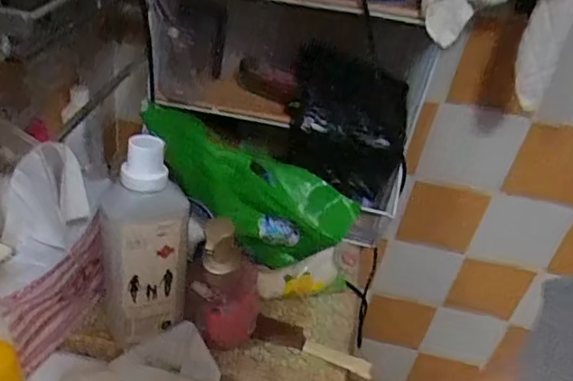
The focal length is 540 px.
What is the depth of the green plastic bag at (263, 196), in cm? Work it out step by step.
Edge pixels: (140, 114), (355, 221)
Physical size ≈ 28.6 cm
Apparent size = sqrt((355 - 140)^2 + (221 - 114)^2) = 240 px
Distance from the camera = focal length * physical size / apparent size = 540 * 28.6 / 240 = 64.3 cm
